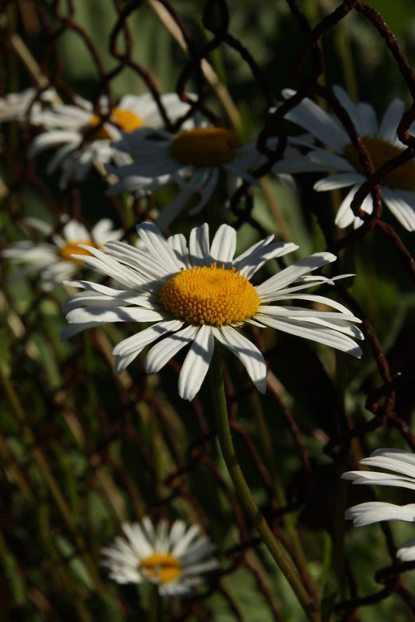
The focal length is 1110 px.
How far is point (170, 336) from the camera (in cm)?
19.7
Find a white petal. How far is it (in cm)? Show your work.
Pixel: (312, 333)
Edge pixels: (255, 314), (360, 349)
Apparent span = √((360 − 255)² + (349 − 314)²) = 111 px
Physical span ≈ 1.9 cm
Distance = focal length × physical span ÷ apparent span = 1110 × 1.9 ÷ 111 = 19.0 cm
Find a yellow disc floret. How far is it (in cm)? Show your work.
Pixel: (209, 296)
Edge pixels: (160, 293), (260, 300)
Apparent span = √((260 − 160)² + (300 − 293)²) = 100 px
Physical span ≈ 1.8 cm
Distance = focal length × physical span ÷ apparent span = 1110 × 1.8 ÷ 100 = 20.0 cm
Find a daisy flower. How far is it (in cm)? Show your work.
Pixel: (205, 302)
Edge pixels: (74, 295), (359, 320)
Apparent span = √((359 − 74)² + (320 − 295)²) = 286 px
Physical span ≈ 5.2 cm
Distance = focal length × physical span ÷ apparent span = 1110 × 5.2 ÷ 286 = 20.2 cm
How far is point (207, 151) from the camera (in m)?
0.253
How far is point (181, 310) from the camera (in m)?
0.202
